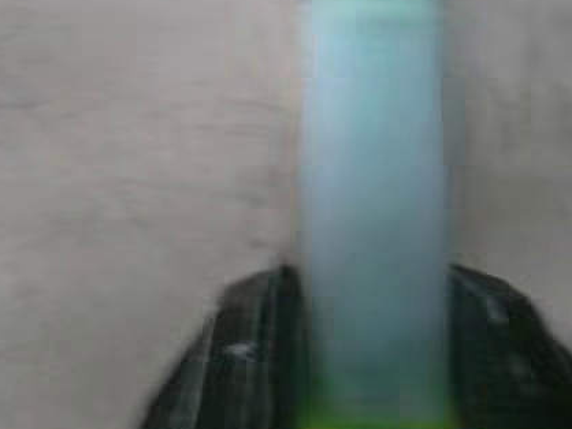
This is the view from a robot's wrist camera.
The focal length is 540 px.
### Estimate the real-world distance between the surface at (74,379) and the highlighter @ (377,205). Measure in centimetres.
5.9

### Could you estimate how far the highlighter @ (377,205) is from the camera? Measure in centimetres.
8.7

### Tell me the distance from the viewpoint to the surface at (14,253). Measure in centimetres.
9.6

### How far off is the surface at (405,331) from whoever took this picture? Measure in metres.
0.084

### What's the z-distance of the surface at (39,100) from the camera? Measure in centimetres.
10.0

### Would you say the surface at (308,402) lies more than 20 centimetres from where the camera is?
no

